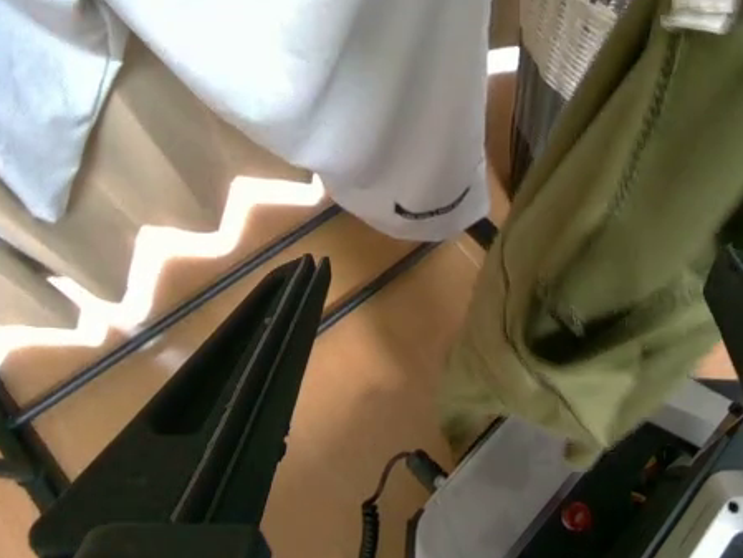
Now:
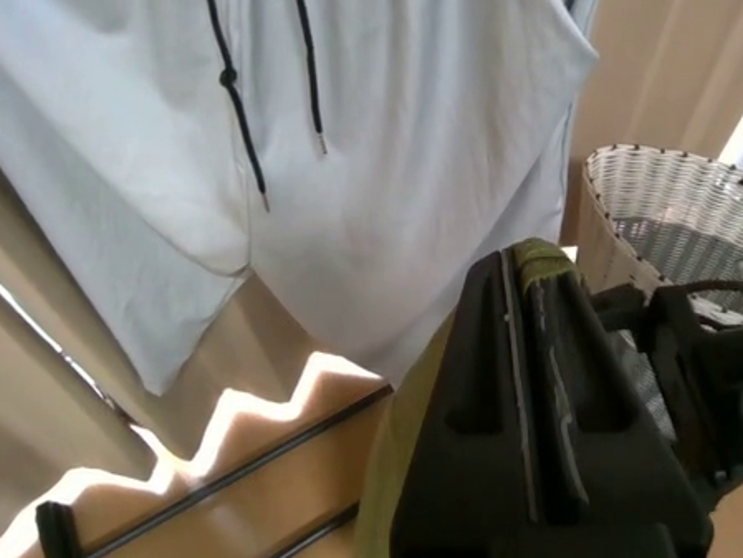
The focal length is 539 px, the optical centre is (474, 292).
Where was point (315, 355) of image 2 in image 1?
[239, 179]
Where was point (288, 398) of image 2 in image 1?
[216, 226]
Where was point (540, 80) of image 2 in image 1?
out of view
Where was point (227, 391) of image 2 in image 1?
[144, 228]
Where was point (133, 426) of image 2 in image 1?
[37, 269]
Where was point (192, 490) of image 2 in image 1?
[132, 336]
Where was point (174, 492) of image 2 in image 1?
[112, 342]
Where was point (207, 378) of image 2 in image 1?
[114, 210]
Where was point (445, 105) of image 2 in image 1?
out of view
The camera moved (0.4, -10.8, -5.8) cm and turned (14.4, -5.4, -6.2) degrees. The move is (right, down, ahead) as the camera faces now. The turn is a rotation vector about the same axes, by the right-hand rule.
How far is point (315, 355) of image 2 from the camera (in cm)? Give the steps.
Same point in image 1: (239, 179)
Lens distortion: small
Without the rotation = (239, 179) rotated by (-14.4, 5.4, 6.2) degrees = (308, 297)
Parallax in y = 297 − 355 = -58 px
Pixels from centre = 297 − 292 = 5 px
Depth = (focal length × move down − pixels from centre × move ahead) ÷ parallax = (539 × (-10.8) − 5 × (-5.8)) ÷ (-58) = (-5821.2 − (-29)) ÷ (-58) = -5792.2 ÷ (-58) = 99.9 cm
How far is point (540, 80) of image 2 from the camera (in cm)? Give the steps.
Same point in image 1: out of view, so can't triangulate
Depth ≈ 32.7 cm
